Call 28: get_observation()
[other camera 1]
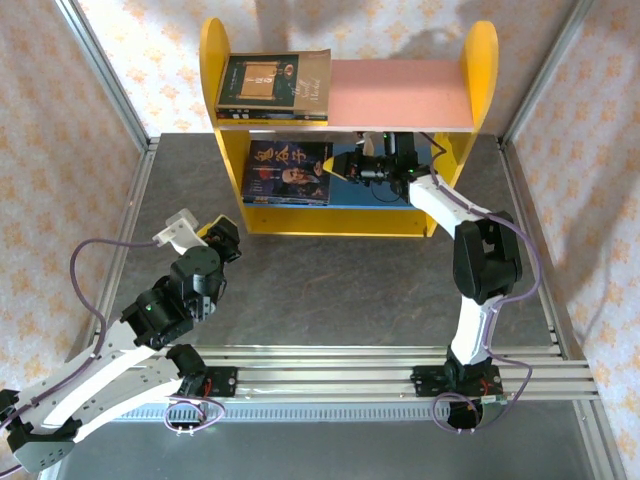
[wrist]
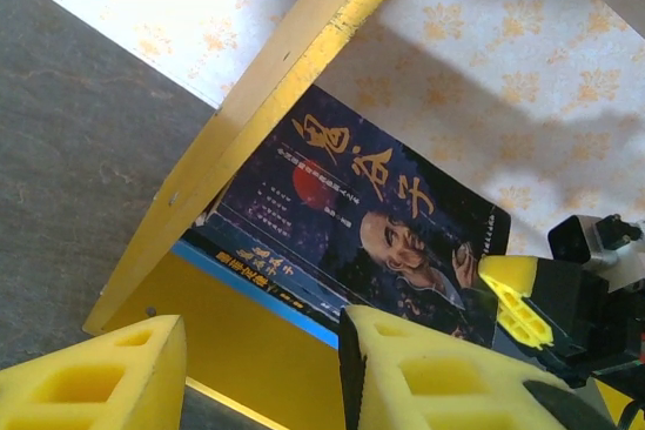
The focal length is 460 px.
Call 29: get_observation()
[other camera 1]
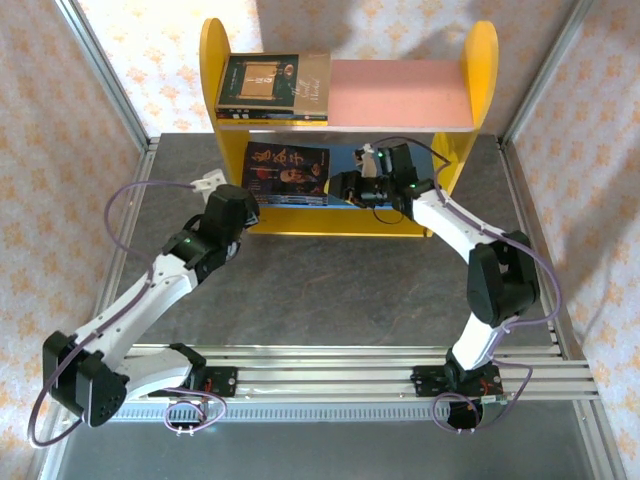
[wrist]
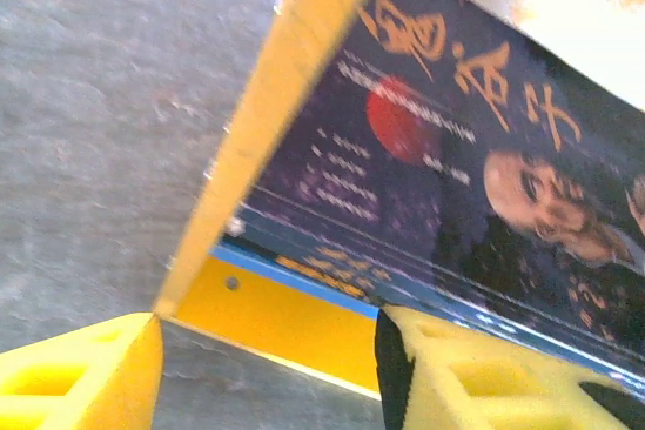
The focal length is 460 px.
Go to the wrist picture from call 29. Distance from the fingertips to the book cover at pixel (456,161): thirteen centimetres.
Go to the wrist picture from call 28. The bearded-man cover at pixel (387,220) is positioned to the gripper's right.
